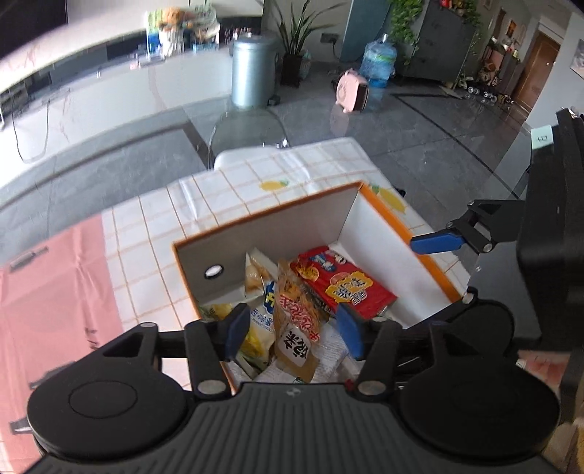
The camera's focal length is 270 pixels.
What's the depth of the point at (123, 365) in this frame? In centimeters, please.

6.0 cm

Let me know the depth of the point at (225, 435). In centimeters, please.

4.3 cm

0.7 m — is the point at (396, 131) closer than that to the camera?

no

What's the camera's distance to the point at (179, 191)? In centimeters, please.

40.3 cm

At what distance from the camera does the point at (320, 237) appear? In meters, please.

0.351 m

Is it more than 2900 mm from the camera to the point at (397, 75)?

no

